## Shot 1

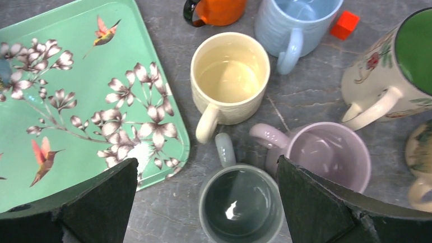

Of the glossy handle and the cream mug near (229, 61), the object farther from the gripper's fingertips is the cream mug.
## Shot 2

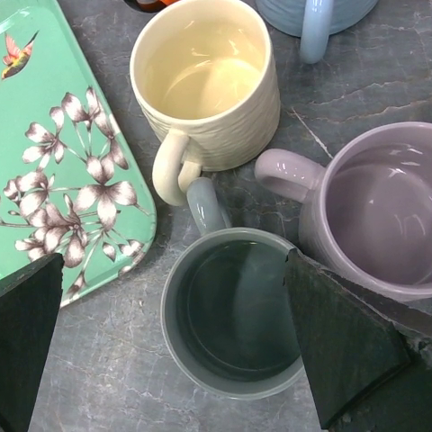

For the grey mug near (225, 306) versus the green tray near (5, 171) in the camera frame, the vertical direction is down.
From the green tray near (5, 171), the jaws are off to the right as seen in the photo.
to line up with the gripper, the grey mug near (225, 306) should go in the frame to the left.
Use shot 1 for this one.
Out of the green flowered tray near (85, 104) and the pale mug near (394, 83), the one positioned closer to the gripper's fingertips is the pale mug.
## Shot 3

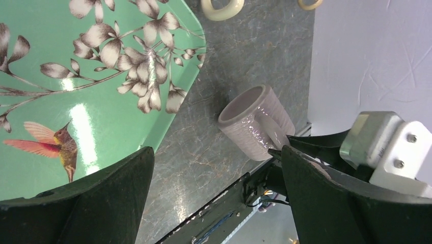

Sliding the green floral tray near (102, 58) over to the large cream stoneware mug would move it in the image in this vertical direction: down.
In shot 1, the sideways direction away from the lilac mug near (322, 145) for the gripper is left.
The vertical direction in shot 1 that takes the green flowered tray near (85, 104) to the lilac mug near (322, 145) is down.
